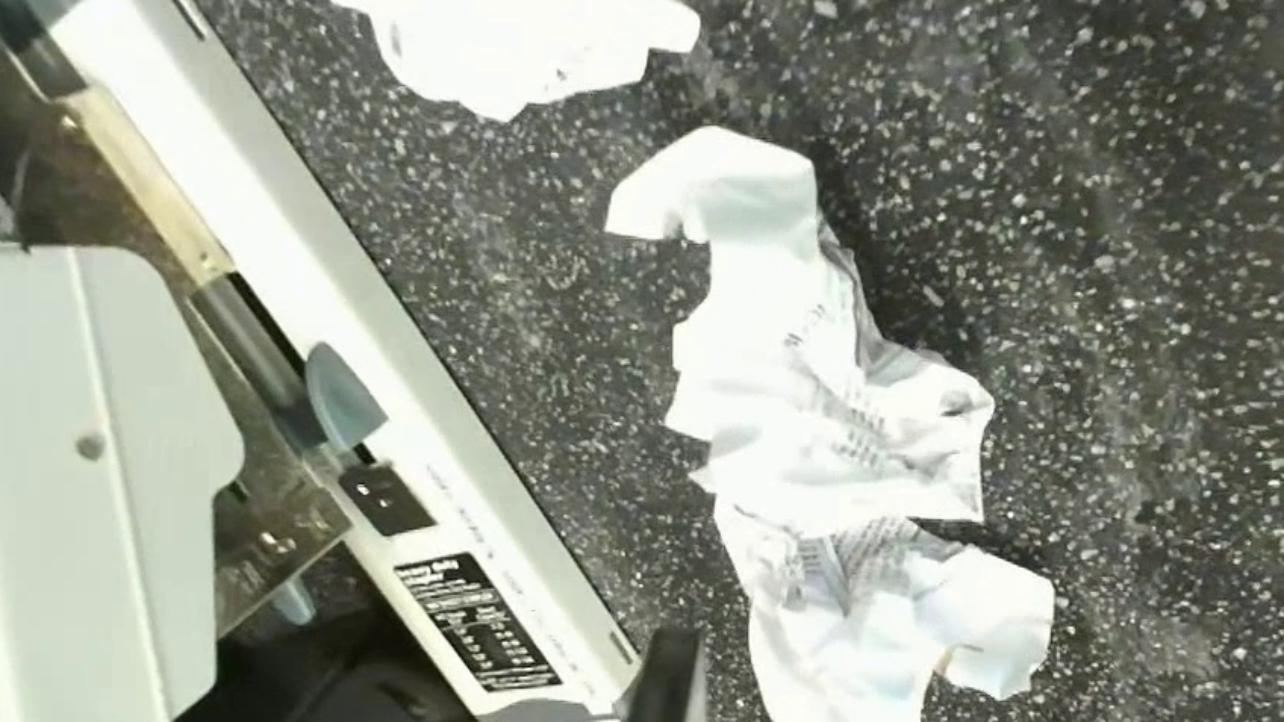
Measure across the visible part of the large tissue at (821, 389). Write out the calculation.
Physical size ≈ 14.5 cm
Edges: (730, 132), (926, 687)
Size in pixels = sqrt((926 - 730)^2 + (687 - 132)^2) = 589 px
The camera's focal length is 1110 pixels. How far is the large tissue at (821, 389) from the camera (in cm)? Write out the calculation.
Depth = focal length * physical size / size in pixels = 1110 * 14.5 / 589 = 27.3 cm
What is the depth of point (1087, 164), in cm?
25.2
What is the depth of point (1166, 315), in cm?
26.7
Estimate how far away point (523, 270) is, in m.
0.329
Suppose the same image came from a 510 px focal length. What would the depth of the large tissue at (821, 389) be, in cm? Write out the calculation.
Depth = focal length * physical size / size in pixels = 510 * 14.5 / 589 = 12.6 cm
